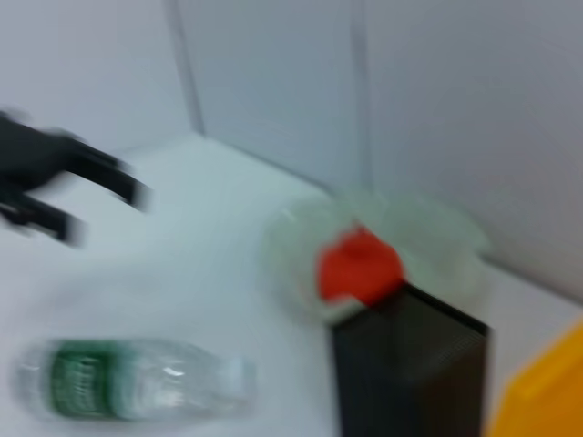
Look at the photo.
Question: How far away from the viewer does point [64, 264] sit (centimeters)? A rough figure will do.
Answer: 64 centimeters.

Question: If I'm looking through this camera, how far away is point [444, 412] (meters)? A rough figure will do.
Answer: 0.33 meters.

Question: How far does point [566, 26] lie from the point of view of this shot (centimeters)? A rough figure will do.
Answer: 42 centimeters.

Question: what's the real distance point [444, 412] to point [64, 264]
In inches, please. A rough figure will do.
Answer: 19 inches.

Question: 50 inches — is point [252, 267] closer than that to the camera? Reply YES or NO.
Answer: YES.

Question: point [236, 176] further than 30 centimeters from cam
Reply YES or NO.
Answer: YES.

